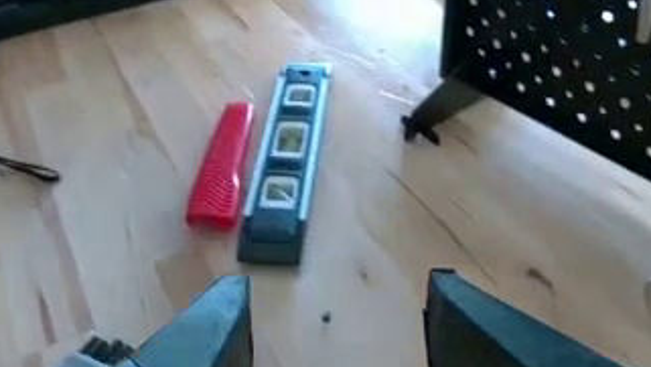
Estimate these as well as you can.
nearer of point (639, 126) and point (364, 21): point (639, 126)
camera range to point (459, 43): 513 millimeters
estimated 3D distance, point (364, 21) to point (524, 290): 346 millimeters
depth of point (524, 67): 479 millimeters
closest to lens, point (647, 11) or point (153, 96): point (647, 11)
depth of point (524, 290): 388 millimeters
